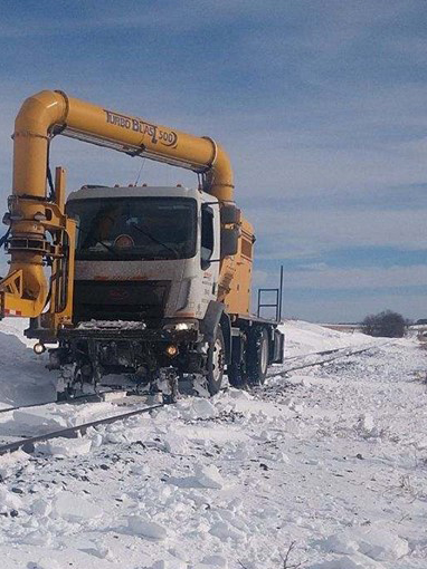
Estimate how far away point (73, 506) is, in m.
5.176
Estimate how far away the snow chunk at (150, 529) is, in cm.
462.9
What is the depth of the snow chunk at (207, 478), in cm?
598.4
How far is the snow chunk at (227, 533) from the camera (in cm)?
475.4
